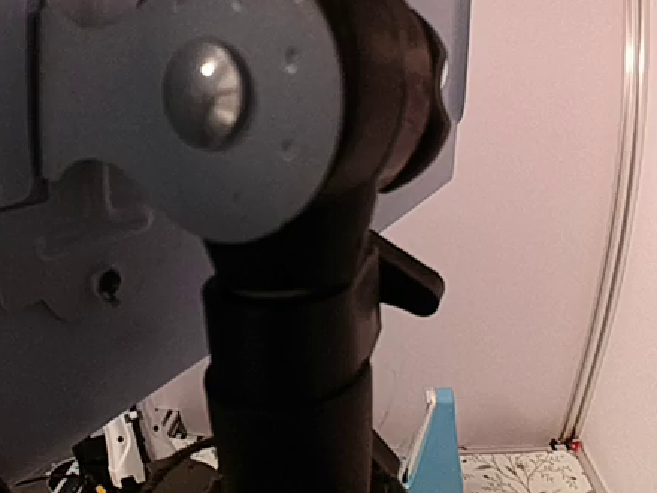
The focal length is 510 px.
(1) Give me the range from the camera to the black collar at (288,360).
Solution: About 2.2in
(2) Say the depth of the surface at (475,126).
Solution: About 28.2in
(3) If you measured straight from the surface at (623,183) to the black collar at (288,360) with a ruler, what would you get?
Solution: About 32.1in
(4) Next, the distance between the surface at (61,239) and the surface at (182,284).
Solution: About 1.3in
